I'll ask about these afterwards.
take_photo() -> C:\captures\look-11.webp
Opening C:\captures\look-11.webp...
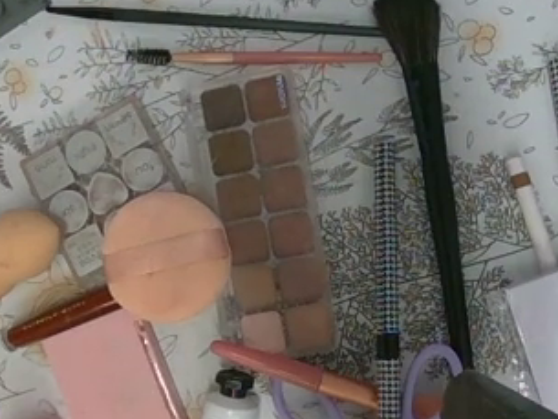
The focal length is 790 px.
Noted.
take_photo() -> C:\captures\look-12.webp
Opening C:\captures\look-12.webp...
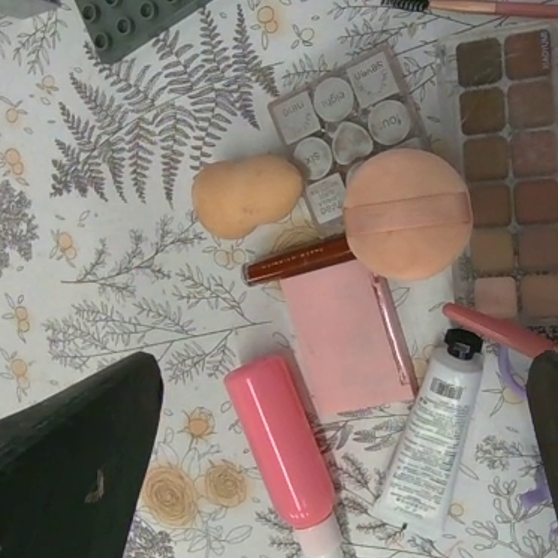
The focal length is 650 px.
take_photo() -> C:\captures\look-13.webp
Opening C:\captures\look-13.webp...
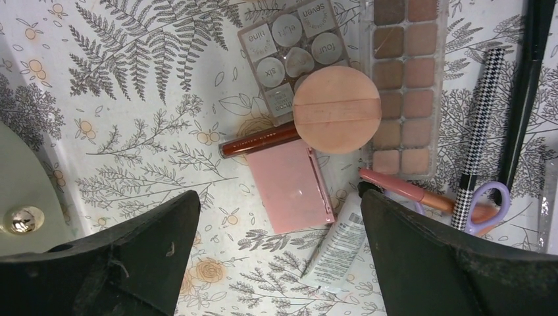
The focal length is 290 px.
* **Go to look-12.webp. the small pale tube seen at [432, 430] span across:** 3.0 centimetres.
